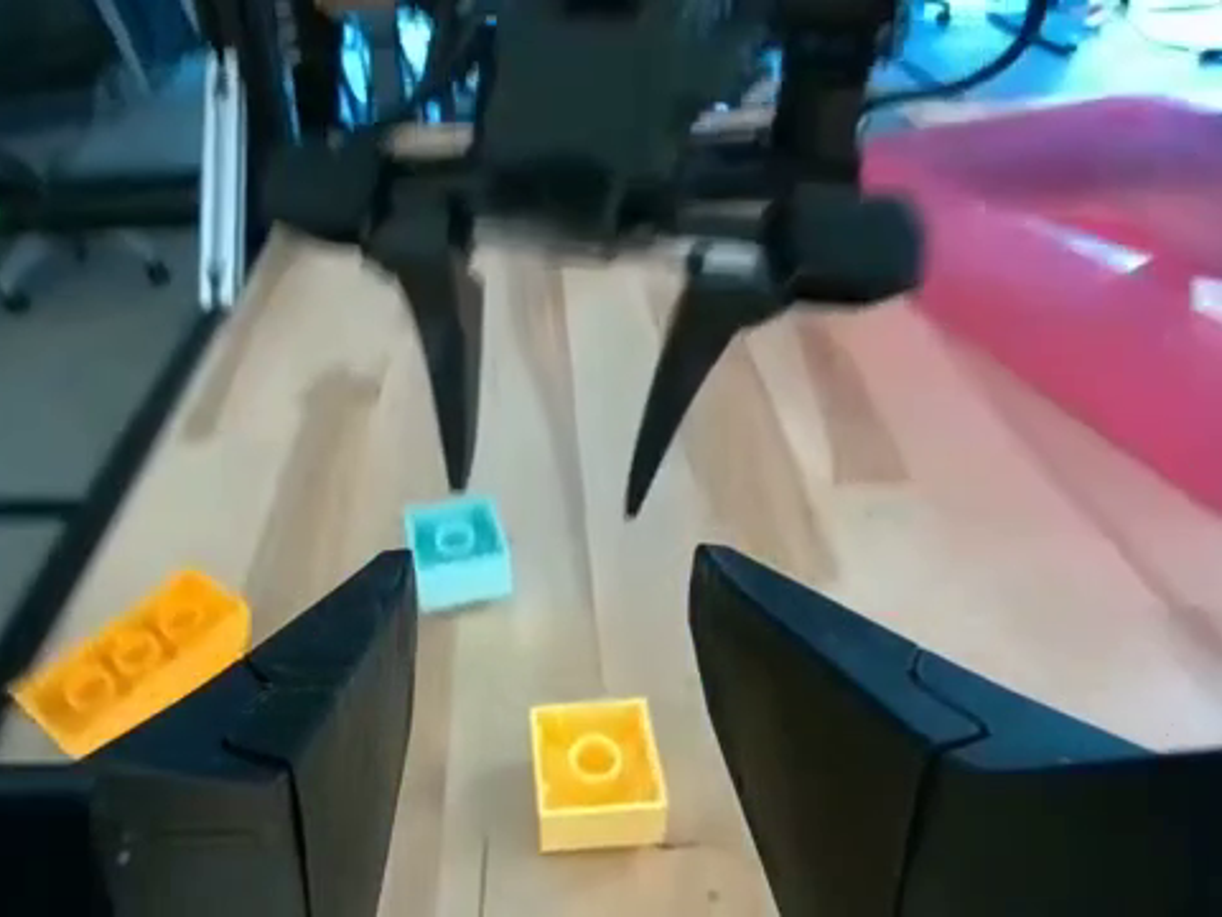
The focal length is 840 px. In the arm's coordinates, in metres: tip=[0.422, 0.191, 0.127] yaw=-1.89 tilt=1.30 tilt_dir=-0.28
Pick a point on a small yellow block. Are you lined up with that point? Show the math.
Small yellow block: pixel (591, 762)
Where the gripper would land if lowered vertically: below the image
Gap right in the image ≈ 0.002 m
Gap up in the image ≈ 0.051 m
Image right, in the arm's axes = (cos(yaw), sin(yaw)) = (cos(-1.89), sin(-1.89)) = (-0.314, -0.949)
Image up, in the arm's axes = (-sin(yaw), cos(yaw)) = (0.949, -0.314)
Move = gap right · image right + gap up · image up = 0.002 · (-0.314, -0.949) + 0.051 · (0.949, -0.314) = (0.048, -0.018) m
Goal = tip + move = (0.422, 0.191) + (0.048, -0.018) = (0.470, 0.173) m
Length of the move = √(0.048² + (-0.018)²) = 0.051 m
Lined up (within 0.02 m)? 0.051 ≥ 0.02, so no
